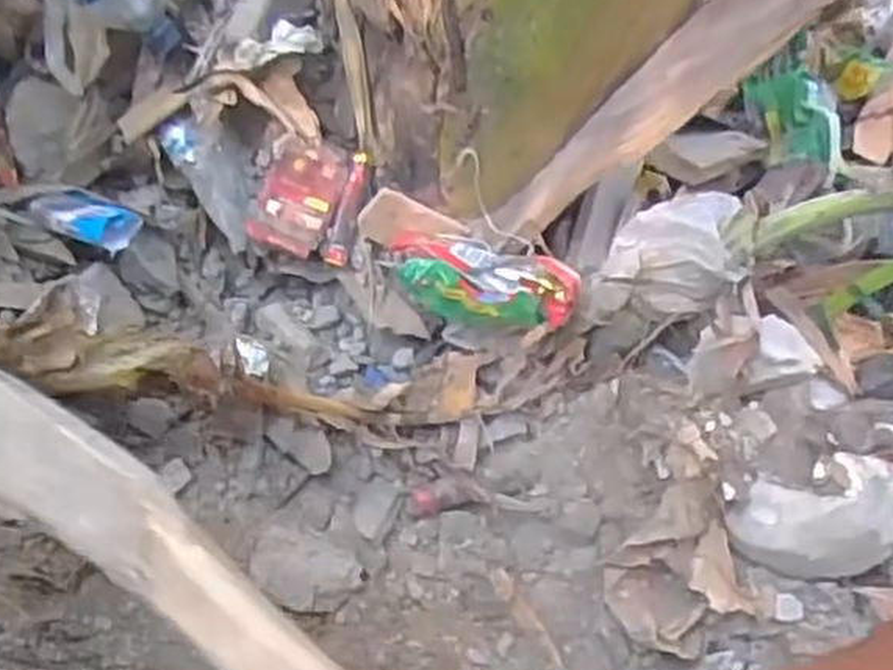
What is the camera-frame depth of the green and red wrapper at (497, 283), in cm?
92.0
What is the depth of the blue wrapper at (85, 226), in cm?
92.3
